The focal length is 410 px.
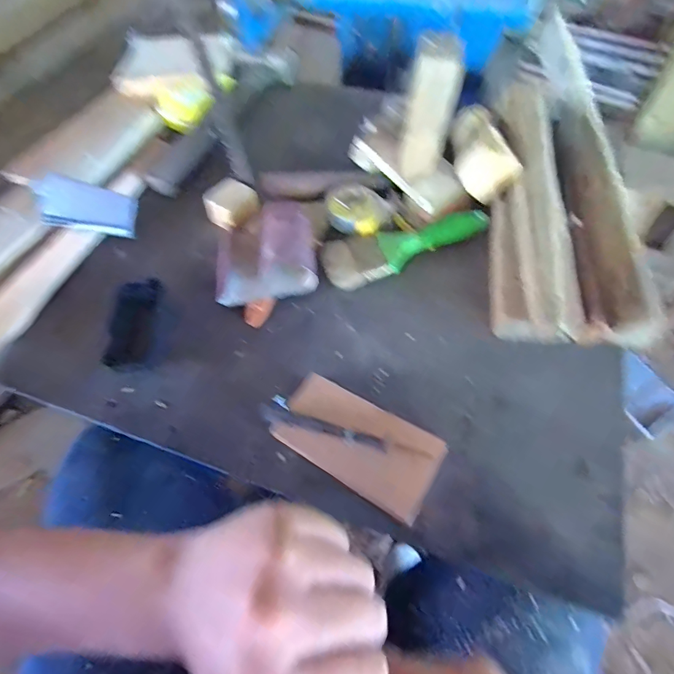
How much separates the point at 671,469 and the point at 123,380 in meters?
1.289

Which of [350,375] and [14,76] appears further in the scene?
[14,76]

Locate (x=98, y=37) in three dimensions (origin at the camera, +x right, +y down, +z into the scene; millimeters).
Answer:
(-872, -1096, 1510)

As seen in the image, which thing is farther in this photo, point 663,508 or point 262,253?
point 663,508

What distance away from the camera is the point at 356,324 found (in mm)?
430

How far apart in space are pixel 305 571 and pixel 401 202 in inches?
17.13

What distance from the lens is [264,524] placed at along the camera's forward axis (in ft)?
0.638

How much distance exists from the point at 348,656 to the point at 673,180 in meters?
1.426

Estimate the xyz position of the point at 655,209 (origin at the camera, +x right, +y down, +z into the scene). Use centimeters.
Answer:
(89.6, -36.0, 116.2)

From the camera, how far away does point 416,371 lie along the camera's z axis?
404 millimetres

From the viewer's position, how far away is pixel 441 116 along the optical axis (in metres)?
0.424

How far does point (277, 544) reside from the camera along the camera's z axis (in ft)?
0.594

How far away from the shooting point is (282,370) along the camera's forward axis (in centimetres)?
40.3

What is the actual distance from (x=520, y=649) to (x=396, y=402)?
23.8cm

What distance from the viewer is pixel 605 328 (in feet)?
1.266

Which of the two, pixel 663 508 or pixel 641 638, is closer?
pixel 641 638

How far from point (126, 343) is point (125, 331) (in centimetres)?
1.4

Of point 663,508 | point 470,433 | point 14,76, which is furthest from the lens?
point 14,76

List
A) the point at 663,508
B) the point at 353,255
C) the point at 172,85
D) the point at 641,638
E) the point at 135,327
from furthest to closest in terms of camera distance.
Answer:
1. the point at 663,508
2. the point at 641,638
3. the point at 172,85
4. the point at 353,255
5. the point at 135,327

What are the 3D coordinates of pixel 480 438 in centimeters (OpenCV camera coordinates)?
(12.7, 9.0, 36.6)

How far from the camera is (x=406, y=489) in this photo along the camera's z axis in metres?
0.320

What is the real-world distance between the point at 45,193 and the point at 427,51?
1.455ft

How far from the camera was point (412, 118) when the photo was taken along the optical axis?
437 millimetres
